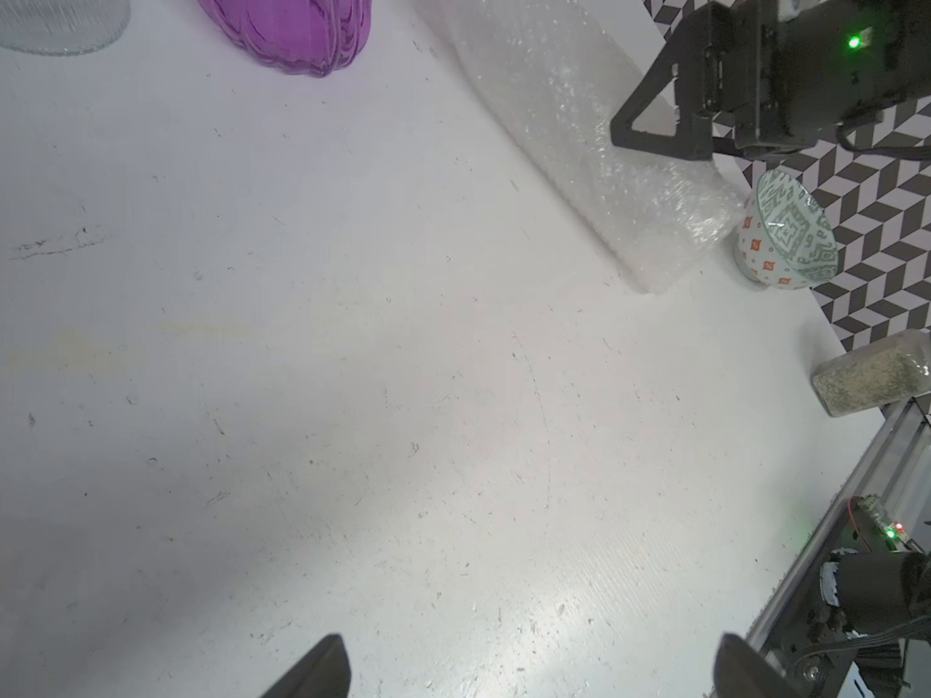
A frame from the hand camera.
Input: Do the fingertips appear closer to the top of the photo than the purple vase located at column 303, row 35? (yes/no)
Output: No.
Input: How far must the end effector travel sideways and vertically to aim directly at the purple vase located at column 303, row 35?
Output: Go 12.5 centimeters to the left and 15.8 centimeters up.
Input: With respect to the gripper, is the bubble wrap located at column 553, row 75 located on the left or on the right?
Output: Right, that's it.
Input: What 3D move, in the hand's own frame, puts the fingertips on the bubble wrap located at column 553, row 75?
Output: The fingertips will meet the bubble wrap located at column 553, row 75 after a gripper-frame move of 5.0 centimeters to the right, 14.4 centimeters up and 34.0 centimeters forward.
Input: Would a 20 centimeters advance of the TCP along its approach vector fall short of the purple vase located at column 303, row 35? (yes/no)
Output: yes
